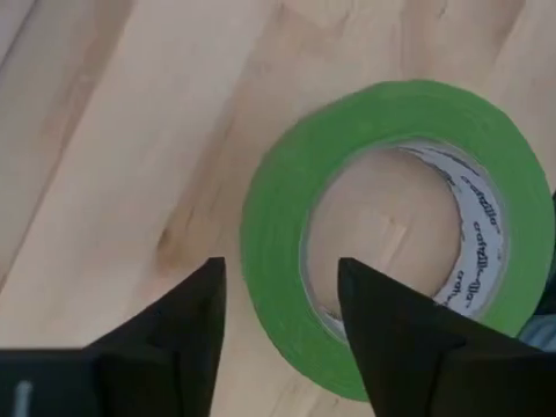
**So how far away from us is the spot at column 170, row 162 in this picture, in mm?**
Its depth is about 148mm.

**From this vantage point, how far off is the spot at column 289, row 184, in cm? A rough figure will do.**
14cm, roughly.

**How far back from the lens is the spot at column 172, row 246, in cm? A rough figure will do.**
Maybe 15cm.

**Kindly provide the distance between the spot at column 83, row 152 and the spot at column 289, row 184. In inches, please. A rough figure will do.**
approx 3in

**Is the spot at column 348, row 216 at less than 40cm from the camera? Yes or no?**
yes

